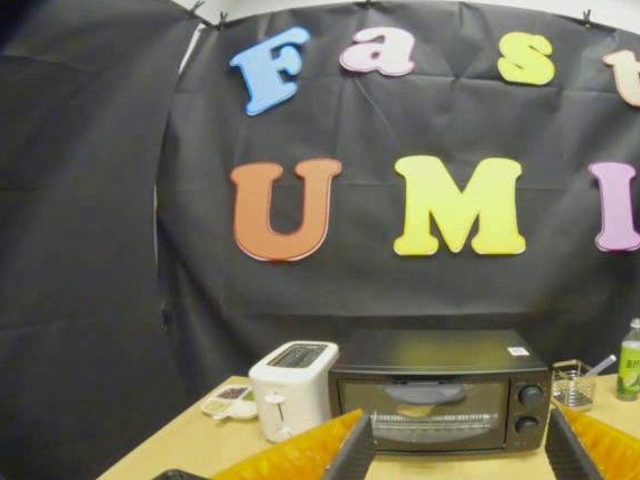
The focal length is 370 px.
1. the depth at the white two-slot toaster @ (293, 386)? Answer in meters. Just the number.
0.525
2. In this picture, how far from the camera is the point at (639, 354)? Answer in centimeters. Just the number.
46.0
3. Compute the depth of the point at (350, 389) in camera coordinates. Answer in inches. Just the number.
18.8
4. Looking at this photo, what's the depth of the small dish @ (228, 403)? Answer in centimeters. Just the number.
69.7
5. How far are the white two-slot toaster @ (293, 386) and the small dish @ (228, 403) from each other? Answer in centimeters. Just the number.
27.1
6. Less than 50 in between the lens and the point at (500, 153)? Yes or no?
Yes
